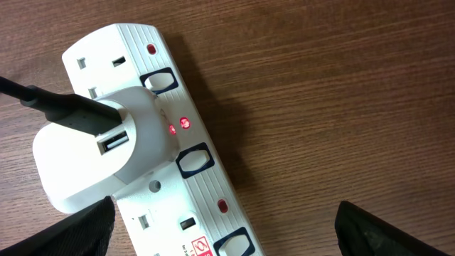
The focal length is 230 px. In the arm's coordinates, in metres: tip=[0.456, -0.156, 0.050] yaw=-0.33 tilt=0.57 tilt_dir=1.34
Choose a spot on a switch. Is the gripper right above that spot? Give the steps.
Switch: at (240, 245)
Where the gripper would land: (229, 196)
Offset right in the image ≈ 0.006 m
Offset up in the image ≈ -0.027 m
Image right, in the arm's axes = (cos(yaw), sin(yaw)) = (cos(-0.33), sin(-0.33)) = (0.946, -0.324)
Image up, in the arm's axes = (-sin(yaw), cos(yaw)) = (0.324, 0.946)
Move = offset right × image right + offset up × image up = 0.006 × (0.946, -0.324) + (-0.027) × (0.324, 0.946) = (-0.003, -0.027) m
Goal = tip + move = (0.456, -0.156) + (-0.003, -0.027) = (0.453, -0.183) m
Distance to move = √((-0.003)² + (-0.027)²) = 0.027 m
Lined up (within 0.02 m)? 0.027 ≥ 0.02, so no
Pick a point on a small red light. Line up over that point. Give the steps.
Small red light: at (151, 47)
Where the gripper would land: (229, 196)
Offset right in the image ≈ -0.051 m
Offset up in the image ≈ 0.094 m
Image right, in the arm's axes = (cos(yaw), sin(yaw)) = (cos(-0.33), sin(-0.33)) = (0.946, -0.324)
Image up, in the arm's axes = (-sin(yaw), cos(yaw)) = (0.324, 0.946)
Move = offset right × image right + offset up × image up = -0.051 × (0.946, -0.324) + 0.094 × (0.324, 0.946) = (-0.018, 0.105) m
Goal = tip + move = (0.456, -0.156) + (-0.018, 0.105) = (0.438, -0.051) m
Distance to move = √((-0.018)² + 0.105²) = 0.107 m
Lined up before moving (within 0.02 m)? 0.107 ≥ 0.02, so no
